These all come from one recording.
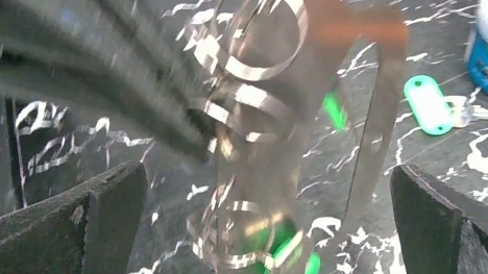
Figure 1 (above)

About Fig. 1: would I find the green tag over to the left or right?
Right
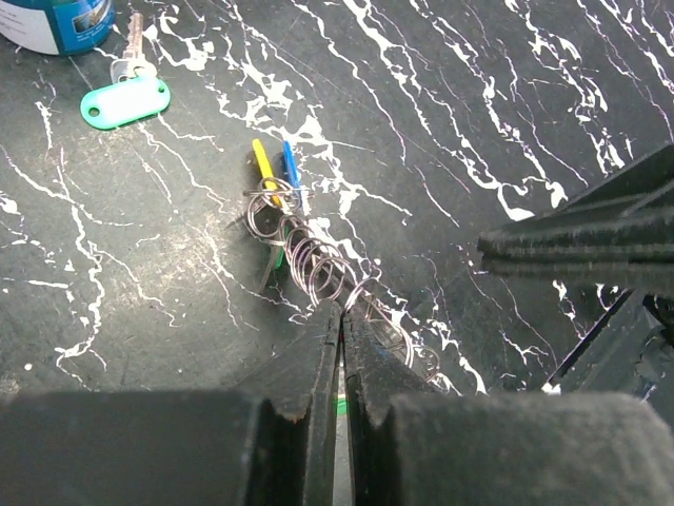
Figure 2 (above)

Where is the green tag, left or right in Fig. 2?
Left
